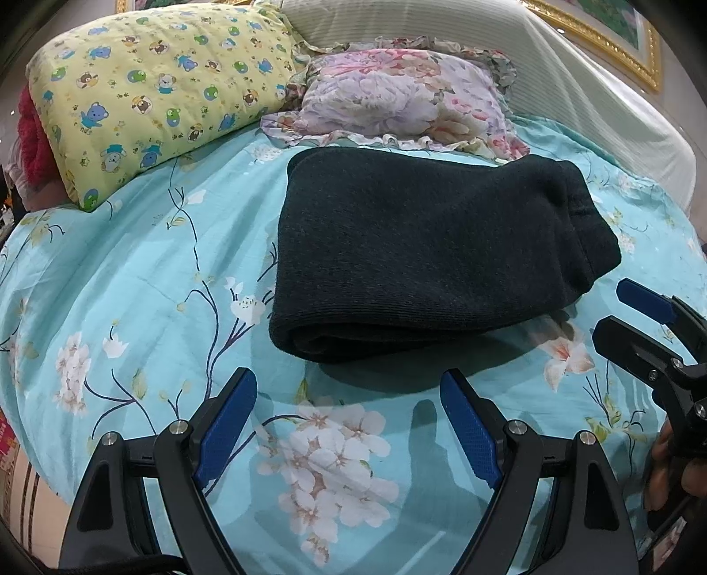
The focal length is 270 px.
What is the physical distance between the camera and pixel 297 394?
0.429ft

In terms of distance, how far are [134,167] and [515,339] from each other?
419 millimetres

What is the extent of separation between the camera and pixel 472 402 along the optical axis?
3.42 inches

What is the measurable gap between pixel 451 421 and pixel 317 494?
0.217 ft

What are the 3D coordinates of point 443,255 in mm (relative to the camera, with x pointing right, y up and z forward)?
(46, 20, 125)

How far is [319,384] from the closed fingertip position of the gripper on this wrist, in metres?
0.018

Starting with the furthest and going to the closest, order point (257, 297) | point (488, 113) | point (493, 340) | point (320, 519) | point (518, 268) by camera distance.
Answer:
point (488, 113)
point (257, 297)
point (493, 340)
point (518, 268)
point (320, 519)

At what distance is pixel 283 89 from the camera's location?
0.372m

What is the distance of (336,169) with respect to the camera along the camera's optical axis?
0.159m

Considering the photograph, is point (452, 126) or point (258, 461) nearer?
point (258, 461)

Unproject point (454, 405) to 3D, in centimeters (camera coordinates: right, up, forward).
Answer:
(4.3, -4.4, 9.9)

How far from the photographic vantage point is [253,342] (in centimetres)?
15.1

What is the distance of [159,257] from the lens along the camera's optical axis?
197 millimetres

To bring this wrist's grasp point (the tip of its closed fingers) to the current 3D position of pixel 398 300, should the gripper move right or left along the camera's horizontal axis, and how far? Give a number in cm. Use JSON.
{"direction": "right", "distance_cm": 1.9}

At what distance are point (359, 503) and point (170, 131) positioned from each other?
0.406 metres

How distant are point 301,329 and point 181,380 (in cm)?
9.0

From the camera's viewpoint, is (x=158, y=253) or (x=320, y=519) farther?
(x=158, y=253)

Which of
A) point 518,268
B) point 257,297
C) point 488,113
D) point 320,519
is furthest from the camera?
point 488,113

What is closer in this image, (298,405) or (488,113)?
(298,405)

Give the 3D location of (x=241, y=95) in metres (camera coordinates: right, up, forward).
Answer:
(-0.165, 0.314, 0.315)

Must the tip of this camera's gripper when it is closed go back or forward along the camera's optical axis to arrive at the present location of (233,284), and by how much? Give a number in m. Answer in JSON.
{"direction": "forward", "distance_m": 0.051}

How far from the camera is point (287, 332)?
10.6cm

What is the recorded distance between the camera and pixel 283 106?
39.8 centimetres

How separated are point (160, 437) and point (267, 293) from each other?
0.126 metres

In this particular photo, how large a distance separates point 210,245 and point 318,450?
0.180 m

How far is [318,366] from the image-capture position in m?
0.143

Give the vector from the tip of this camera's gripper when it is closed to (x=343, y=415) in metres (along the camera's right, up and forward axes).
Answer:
(-0.002, -0.023, -0.007)
